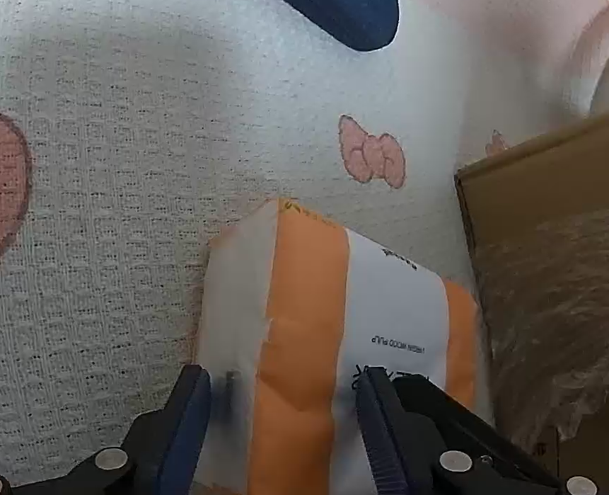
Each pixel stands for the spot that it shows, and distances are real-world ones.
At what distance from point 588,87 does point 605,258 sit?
1.162 ft

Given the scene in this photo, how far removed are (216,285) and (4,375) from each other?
2.83 inches

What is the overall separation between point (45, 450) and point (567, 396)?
0.890ft

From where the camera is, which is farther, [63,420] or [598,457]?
[598,457]

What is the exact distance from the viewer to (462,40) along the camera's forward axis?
35.0 centimetres

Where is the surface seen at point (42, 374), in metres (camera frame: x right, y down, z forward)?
(-0.075, 0.035, 0.104)

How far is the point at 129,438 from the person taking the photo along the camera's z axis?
83 mm

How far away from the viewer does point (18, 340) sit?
0.102 metres

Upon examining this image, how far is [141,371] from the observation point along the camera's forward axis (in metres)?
0.124

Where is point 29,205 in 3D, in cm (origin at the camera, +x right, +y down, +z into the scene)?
(-8.2, -1.4, 11.1)

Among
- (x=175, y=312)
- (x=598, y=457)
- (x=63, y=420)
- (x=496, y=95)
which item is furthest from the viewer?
(x=496, y=95)

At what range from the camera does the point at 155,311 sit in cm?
13.2

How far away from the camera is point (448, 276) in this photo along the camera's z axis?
0.252 m

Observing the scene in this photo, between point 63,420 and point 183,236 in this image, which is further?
point 183,236

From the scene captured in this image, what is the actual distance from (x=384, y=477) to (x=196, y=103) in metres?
0.141

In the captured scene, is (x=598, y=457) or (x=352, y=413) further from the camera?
(x=598, y=457)

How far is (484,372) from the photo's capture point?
0.872ft

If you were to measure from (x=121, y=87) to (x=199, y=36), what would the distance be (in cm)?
4.7

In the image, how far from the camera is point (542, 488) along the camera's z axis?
69 mm

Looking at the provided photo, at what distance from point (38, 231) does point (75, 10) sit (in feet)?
0.281

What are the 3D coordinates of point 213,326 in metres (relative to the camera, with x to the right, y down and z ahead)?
(-0.028, 0.024, 0.131)

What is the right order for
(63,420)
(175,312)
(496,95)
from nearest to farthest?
(63,420), (175,312), (496,95)

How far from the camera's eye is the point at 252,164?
0.169 m
